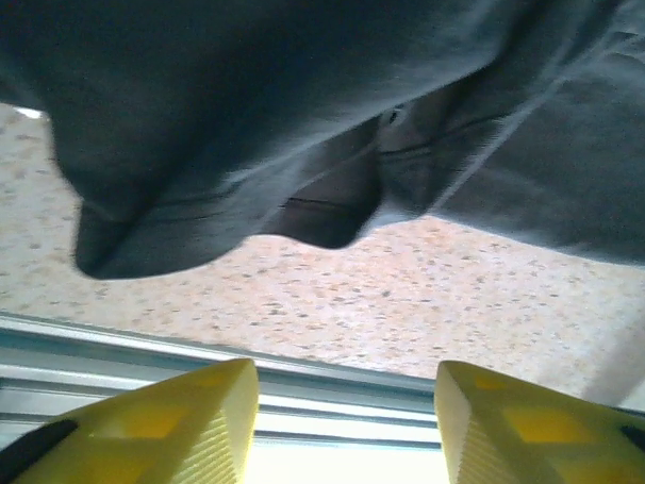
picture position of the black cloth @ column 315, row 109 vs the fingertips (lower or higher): Higher.
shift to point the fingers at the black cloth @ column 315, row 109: Left by 1.0 cm, up by 4.8 cm.
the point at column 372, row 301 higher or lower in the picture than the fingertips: Higher.
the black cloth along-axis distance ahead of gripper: 5.9 cm.
